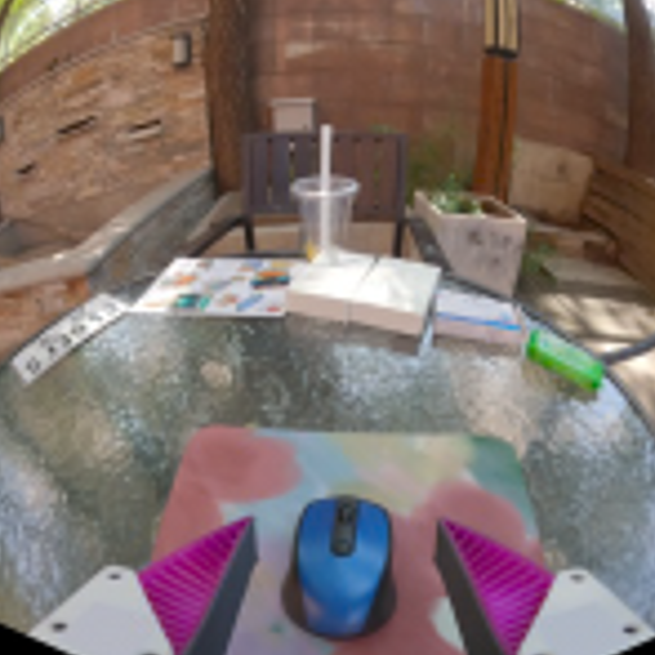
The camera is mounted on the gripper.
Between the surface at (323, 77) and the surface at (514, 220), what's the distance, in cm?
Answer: Roughly 213.1 cm.
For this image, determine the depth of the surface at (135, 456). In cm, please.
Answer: Close to 27.6 cm.
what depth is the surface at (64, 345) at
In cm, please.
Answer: 40.3 cm, roughly.
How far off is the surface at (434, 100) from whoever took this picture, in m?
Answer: That's 2.743 m.
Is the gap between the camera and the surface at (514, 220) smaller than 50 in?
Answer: no
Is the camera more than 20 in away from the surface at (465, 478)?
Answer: no
